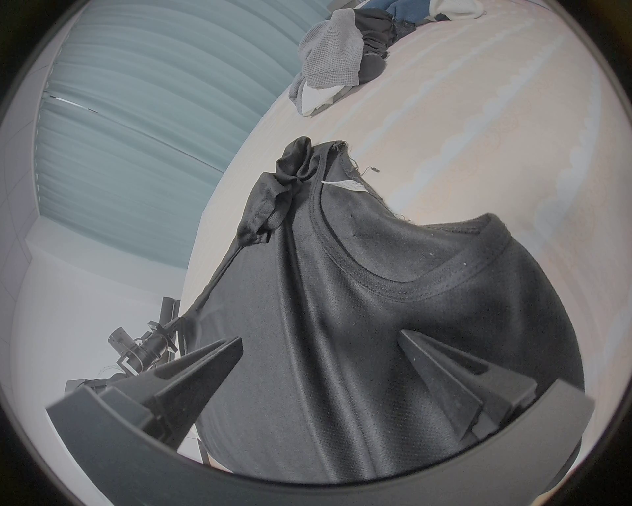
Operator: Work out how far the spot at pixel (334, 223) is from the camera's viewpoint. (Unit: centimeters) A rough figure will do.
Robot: 14 cm
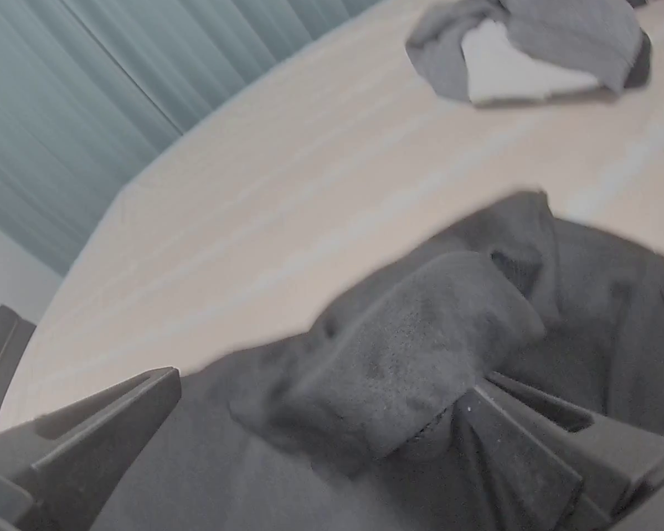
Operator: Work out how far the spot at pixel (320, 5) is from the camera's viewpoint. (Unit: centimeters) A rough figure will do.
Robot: 93 cm
